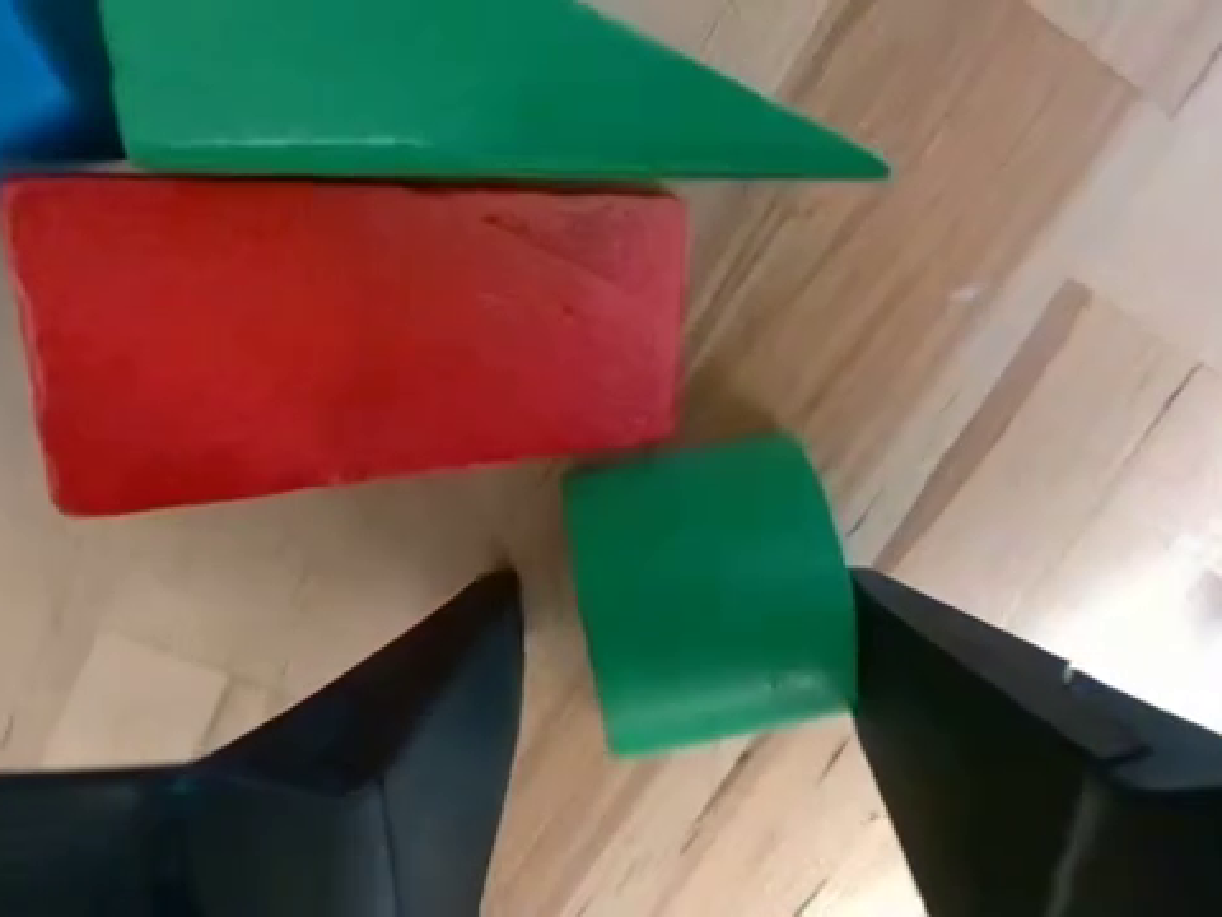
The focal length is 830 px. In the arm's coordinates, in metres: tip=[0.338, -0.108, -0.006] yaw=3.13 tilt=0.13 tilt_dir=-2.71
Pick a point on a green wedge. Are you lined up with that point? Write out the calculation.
Green wedge: pixel (444, 92)
Spot straight below the gripper: (692, 600)
Gap right in the picture ≈ -0.027 m
Gap up in the picture ≈ 0.058 m
Picture right, in the arm's axes = (cos(yaw), sin(yaw)) = (cos(3.13), sin(3.13)) = (-1.000, 0.012)
Picture up, in the arm's axes = (-sin(yaw), cos(yaw)) = (-0.012, -1.000)
Move = gap right * picture right + gap up * picture up = -0.027 * (-1.000, 0.012) + 0.058 * (-0.012, -1.000) = (0.026, -0.058) m
Target = tip + move = (0.338, -0.108) + (0.026, -0.058) = (0.364, -0.166) m
Length of the move = sqrt(0.026^2 + (-0.058)^2) = 0.064 m
Lined up (within 0.02 m)? 0.064 >= 0.02, so no
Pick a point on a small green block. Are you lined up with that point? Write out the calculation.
Small green block: pixel (706, 592)
Spot straight below the gripper: (692, 600)
Gap right in the picture ≈ -0.002 m
Gap up in the picture ≈ 0.010 m
Picture right, in the arm's axes = (cos(yaw), sin(yaw)) = (cos(3.13), sin(3.13)) = (-1.000, 0.012)
Picture up, in the arm's axes = (-sin(yaw), cos(yaw)) = (-0.012, -1.000)
Move = gap right * picture right + gap up * picture up = -0.002 * (-1.000, 0.012) + 0.010 * (-0.012, -1.000) = (0.002, -0.010) m
Target = tip + move = (0.338, -0.108) + (0.002, -0.010) = (0.340, -0.118) m
Length of the move = sqrt(0.002^2 + (-0.010)^2) = 0.010 m
Lined up (within 0.02 m)? 0.010 < 0.02, so yes
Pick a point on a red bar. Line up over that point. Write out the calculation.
Red bar: pixel (334, 332)
Spot straight below the gripper: (692, 600)
Gap right in the picture ≈ -0.038 m
Gap up in the picture ≈ 0.039 m
Picture right, in the arm's axes = (cos(yaw), sin(yaw)) = (cos(3.13), sin(3.13)) = (-1.000, 0.012)
Picture up, in the arm's axes = (-sin(yaw), cos(yaw)) = (-0.012, -1.000)
Move = gap right * picture right + gap up * picture up = -0.038 * (-1.000, 0.012) + 0.039 * (-0.012, -1.000) = (0.038, -0.039) m
Target = tip + move = (0.338, -0.108) + (0.038, -0.039) = (0.376, -0.147) m
Length of the move = sqrt(0.038^2 + (-0.039)^2) = 0.054 m
Lined up before moving (within 0.02 m)? 0.054 >= 0.02, so no
